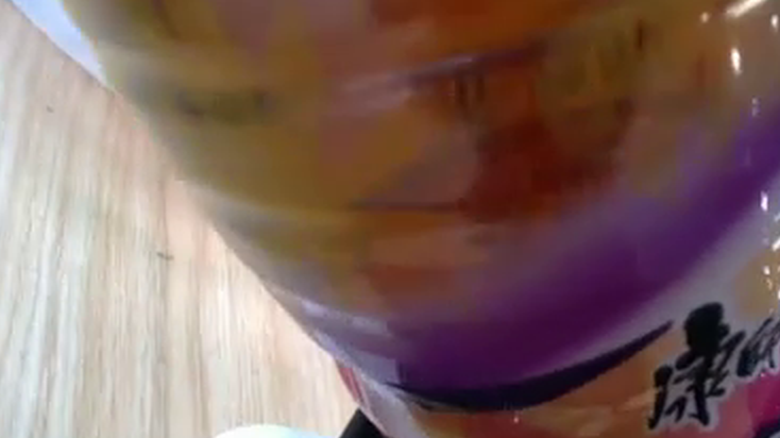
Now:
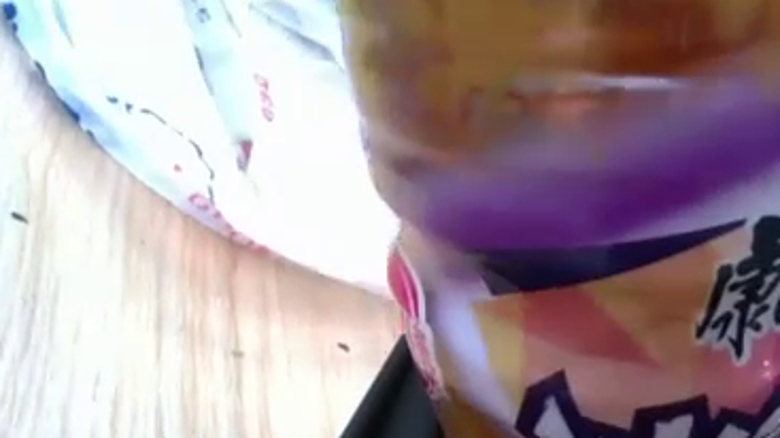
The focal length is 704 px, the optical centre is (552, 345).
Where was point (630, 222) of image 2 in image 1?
moved
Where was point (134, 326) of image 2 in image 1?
[28, 199]
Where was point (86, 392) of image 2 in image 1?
out of view
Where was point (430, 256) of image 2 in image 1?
moved
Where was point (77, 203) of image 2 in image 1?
out of view
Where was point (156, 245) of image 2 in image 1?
[67, 115]
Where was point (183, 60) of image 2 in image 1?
out of view
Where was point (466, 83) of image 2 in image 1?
moved
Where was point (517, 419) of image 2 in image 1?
on the gripper
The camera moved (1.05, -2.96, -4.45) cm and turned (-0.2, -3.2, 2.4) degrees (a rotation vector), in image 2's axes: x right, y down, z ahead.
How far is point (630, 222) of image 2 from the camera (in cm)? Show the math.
Match in image 1: it moved, so can't triangulate
Depth by eye ≈ 6.2 cm
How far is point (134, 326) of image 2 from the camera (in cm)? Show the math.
Match in image 1: (28, 199)
Lens distortion: small
With the camera's turn undone = (28, 199) rotated by (0.2, 3.2, -2.4) degrees = (81, 223)
Shift in y = 223 − 326 = -103 px
Pixels from centre = 223 − 345 = -122 px
Depth = (focal length × move down − pixels from centre × move ahead) / shift = (704 × (-2.96) − (-122) × (-4.45)) / (-103) = (-2083.84 − 542.9) / (-103) = -2626.74 / (-103) = 25.5 cm
